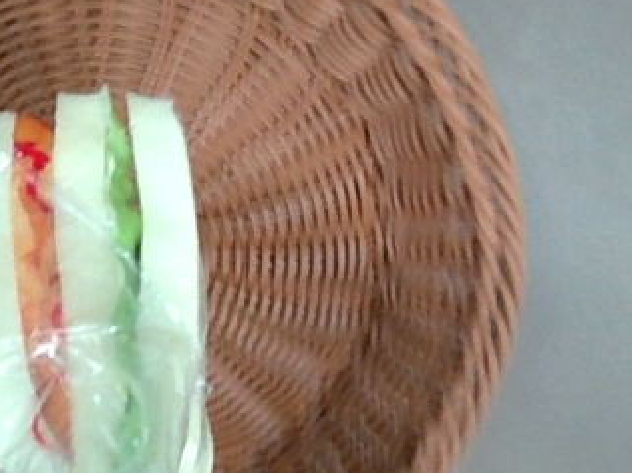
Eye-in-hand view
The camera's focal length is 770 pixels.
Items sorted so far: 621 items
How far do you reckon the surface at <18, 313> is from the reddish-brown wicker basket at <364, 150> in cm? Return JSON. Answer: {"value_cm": 19.2}
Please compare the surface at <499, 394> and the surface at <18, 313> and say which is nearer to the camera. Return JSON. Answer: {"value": "surface at <18, 313>"}
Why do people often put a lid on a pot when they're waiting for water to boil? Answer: A lid traps heat and steam, so the water boils faster.
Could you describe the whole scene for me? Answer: A sandwich in clear plastic wrap sits on the left side of a round, brown wicker basket. White bread, a green layer and an orange-red filling are visible. The basket rests on a plain grey surface.
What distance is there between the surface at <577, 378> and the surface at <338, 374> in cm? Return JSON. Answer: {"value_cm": 10.9}
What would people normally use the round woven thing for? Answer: Holding or serving items
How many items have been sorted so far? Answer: 621 items
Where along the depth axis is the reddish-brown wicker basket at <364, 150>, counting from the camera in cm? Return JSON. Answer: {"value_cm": 29.7}
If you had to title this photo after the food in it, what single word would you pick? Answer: Sandwich
